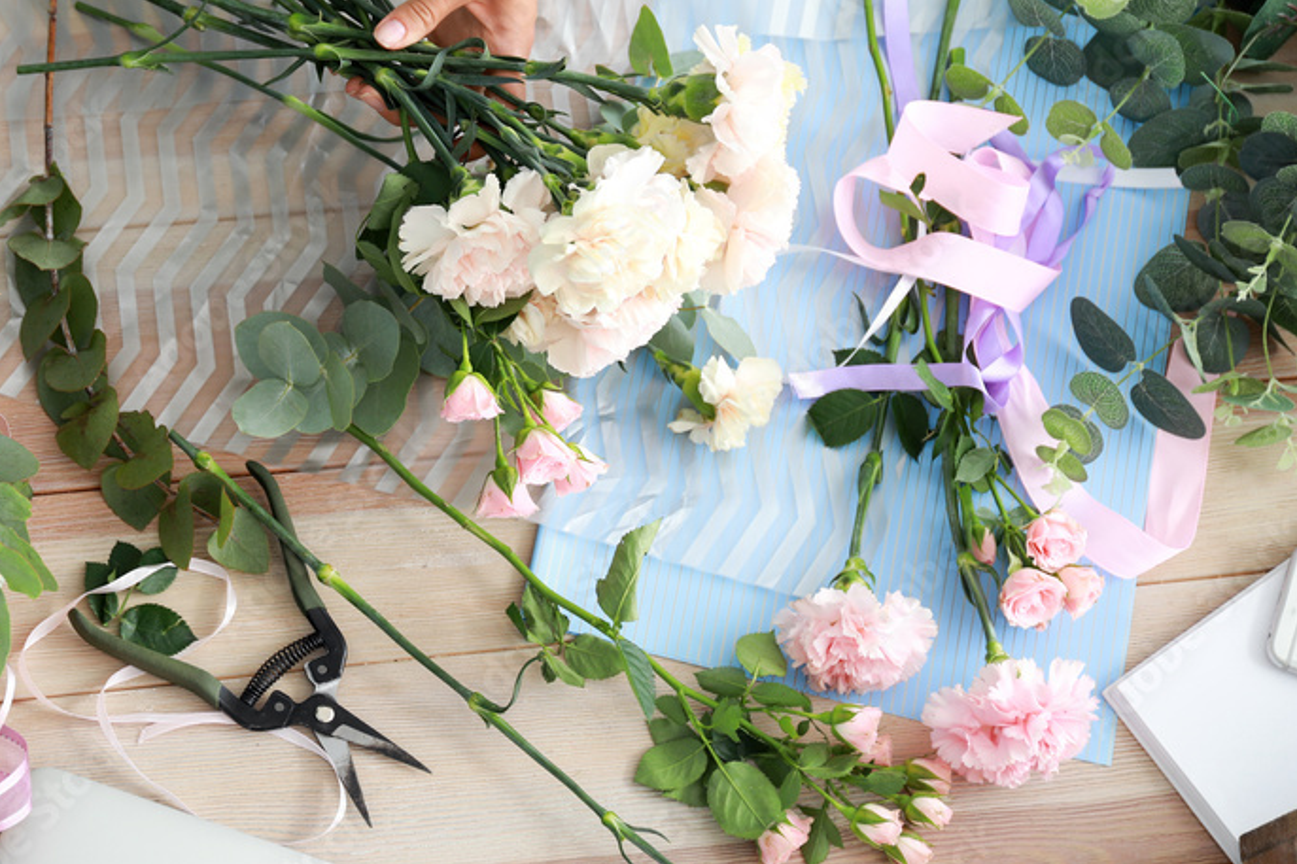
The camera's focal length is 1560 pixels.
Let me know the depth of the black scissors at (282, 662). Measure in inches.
29.2 inches

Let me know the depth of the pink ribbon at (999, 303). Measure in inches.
31.0 inches

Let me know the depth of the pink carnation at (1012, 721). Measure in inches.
28.4 inches

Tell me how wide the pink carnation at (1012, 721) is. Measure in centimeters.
7.7 centimeters

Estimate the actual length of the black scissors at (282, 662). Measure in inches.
7.2 inches

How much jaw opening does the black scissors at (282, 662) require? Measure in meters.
0.070 meters

